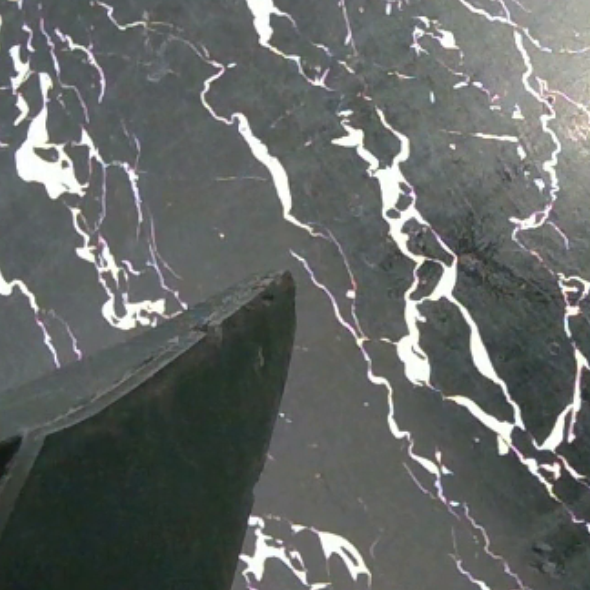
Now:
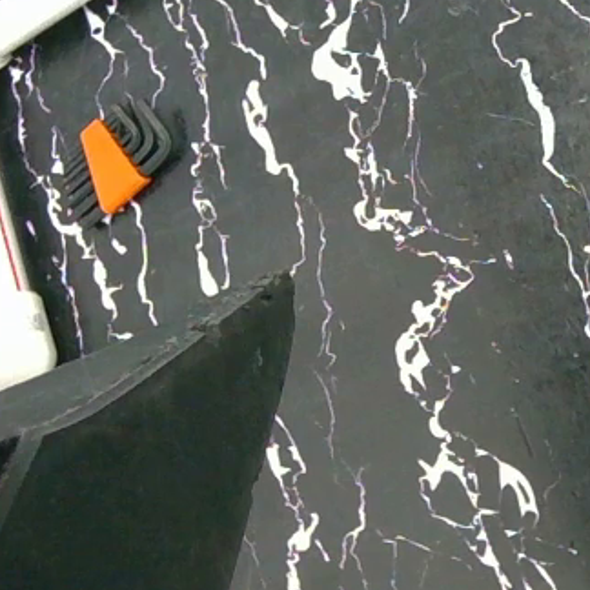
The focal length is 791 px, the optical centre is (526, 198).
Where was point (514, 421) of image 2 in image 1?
[322, 487]
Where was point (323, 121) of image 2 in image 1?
[44, 225]
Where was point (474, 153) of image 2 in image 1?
[212, 223]
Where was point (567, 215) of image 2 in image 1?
[321, 265]
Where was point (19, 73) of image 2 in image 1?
out of view
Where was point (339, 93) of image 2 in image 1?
[54, 191]
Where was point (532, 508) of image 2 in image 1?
[363, 570]
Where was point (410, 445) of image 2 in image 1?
hidden
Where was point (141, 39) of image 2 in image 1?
out of view
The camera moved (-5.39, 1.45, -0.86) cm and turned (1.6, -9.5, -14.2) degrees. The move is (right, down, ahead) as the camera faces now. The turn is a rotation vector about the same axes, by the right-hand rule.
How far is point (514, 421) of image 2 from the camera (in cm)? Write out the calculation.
Match in image 1: (322, 487)
Lens distortion: small
With the camera's turn undone = (322, 487) rotated by (-1.6, 9.5, 14.2) degrees = (390, 460)
Disparity in x = 390 − 514 = -124 px
Pixels from centre = 390 − 526 = -136 px
Depth = (focal length × move right − pixels from centre × move ahead) / disparity = (791 × (-5.39) − (-136) × (-0.86)) / (-124) = (-4263.49 − 116.96) / (-124) = -4380.45 / (-124) = 35.3 cm
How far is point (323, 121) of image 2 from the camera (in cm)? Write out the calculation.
Match in image 1: (44, 225)
Lens distortion: too large to triangulate
Depth ≈ 39.5 cm
